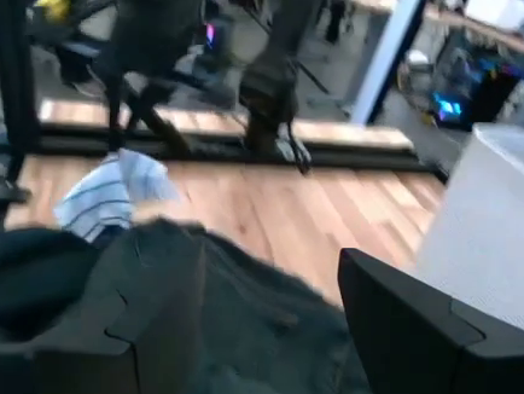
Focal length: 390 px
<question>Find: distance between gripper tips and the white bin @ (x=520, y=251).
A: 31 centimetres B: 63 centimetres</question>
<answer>A</answer>
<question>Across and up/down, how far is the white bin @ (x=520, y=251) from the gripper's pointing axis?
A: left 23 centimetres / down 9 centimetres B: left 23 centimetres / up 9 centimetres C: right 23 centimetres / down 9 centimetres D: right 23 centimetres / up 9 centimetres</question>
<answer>C</answer>
